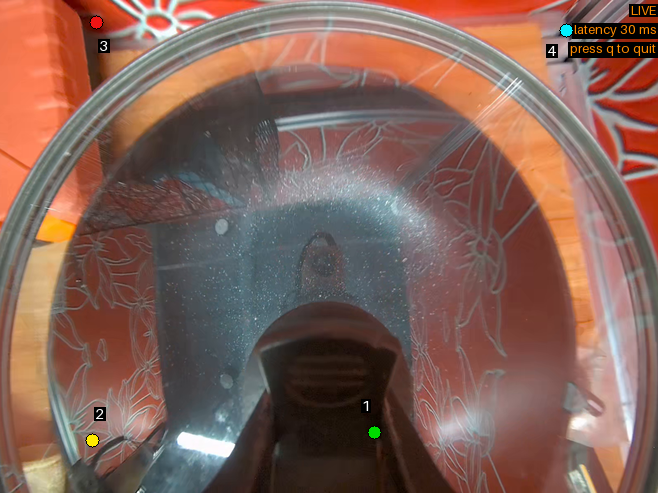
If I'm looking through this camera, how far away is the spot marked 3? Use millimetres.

274 millimeters

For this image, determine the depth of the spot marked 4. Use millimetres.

307 millimeters

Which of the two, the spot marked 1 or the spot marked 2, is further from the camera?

The spot marked 2

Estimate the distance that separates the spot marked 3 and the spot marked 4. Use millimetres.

508 millimeters

